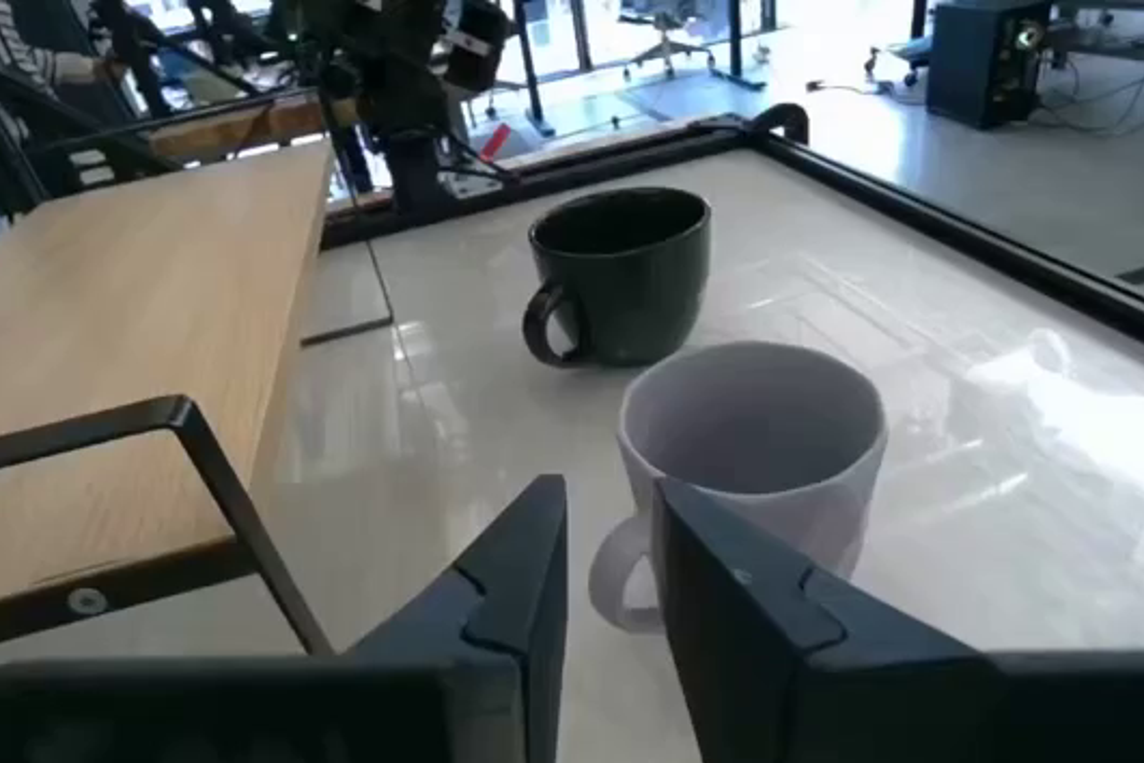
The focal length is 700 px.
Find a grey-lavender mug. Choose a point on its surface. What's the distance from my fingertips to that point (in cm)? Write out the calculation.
Where the fingertips would meet: pixel (627, 507), depth ≈ 10.9 cm
Grey-lavender mug: pixel (755, 466), depth ≈ 29.4 cm
Ahead = object depth − fingertip depth = 29.4 − 10.9 = 18.5 cm
Right of the fingertips ≈ 7.1 cm
Down from the fingertips ≈ 1.4 cm
Total distance = √(ahead² + right² + down²) = √(18.5² + 7.1² + 1.4²) = 19.9 cm
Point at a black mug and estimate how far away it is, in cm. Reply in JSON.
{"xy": [623, 272], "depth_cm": 39.1}
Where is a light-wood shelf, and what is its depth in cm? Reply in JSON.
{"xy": [67, 324], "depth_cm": 27.8}
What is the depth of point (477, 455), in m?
0.400
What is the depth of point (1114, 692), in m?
0.035
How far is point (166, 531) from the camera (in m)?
0.165
